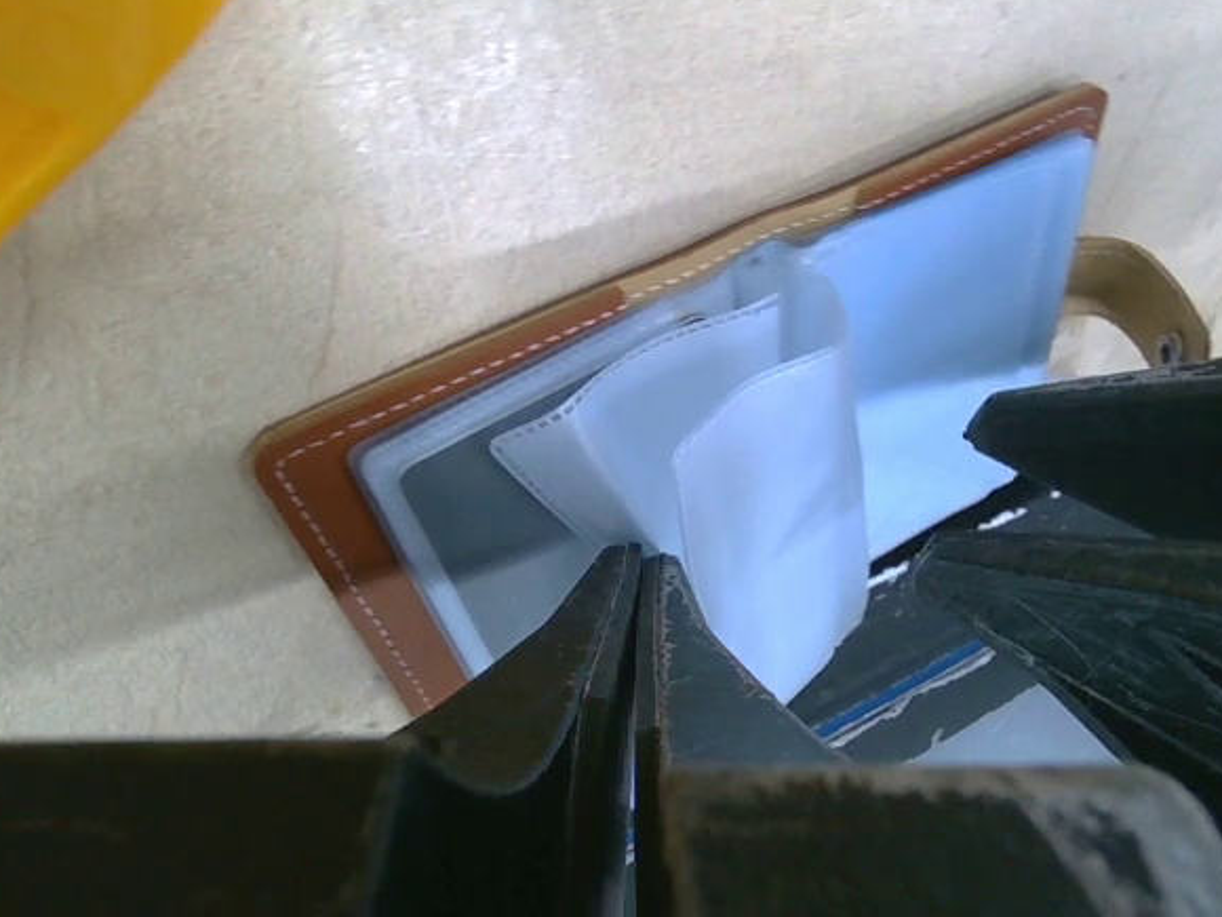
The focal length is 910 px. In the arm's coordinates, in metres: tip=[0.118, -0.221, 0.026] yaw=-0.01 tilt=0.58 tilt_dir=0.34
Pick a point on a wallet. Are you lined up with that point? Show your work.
Wallet: pixel (717, 412)
Spot straight below the gripper: (620, 540)
Offset right in the image ≈ 0.018 m
Offset up in the image ≈ 0.021 m
Image right, in the arm's axes = (cos(yaw), sin(yaw)) = (cos(-0.01), sin(-0.01)) = (1.000, -0.010)
Image up, in the arm's axes = (-sin(yaw), cos(yaw)) = (0.010, 1.000)
Move = offset right × image right + offset up × image up = 0.018 × (1.000, -0.010) + 0.021 × (0.010, 1.000) = (0.018, 0.021) m
New position = tip + move = (0.118, -0.221) + (0.018, 0.021) = (0.136, -0.200) m
Length of the move = √(0.018² + 0.021²) = 0.028 m
Lined up (within 0.02 m)? 0.028 ≥ 0.02, so no
